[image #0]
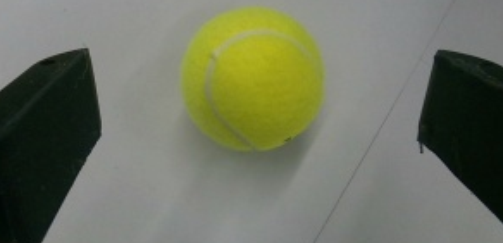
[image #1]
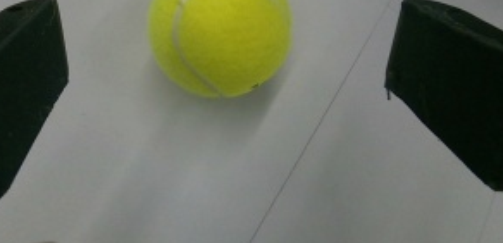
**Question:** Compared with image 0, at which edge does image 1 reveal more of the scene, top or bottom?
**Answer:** bottom

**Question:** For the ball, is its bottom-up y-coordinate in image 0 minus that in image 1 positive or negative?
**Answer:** negative

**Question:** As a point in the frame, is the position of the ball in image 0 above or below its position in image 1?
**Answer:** below

